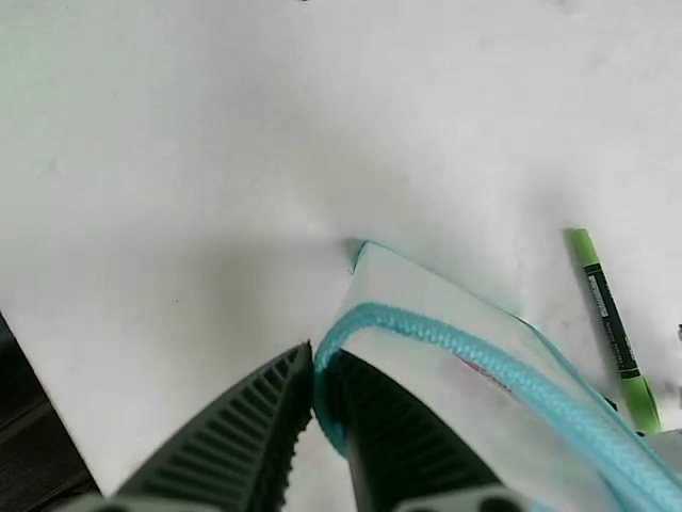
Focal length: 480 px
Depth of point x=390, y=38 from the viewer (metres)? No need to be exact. 0.34 m.
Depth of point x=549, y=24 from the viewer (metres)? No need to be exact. 0.34 m.
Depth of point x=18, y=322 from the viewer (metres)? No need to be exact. 0.30 m.
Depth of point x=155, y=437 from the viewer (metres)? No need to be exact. 0.29 m.
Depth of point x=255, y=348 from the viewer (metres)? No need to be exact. 0.30 m.
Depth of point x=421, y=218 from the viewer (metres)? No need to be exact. 0.31 m.
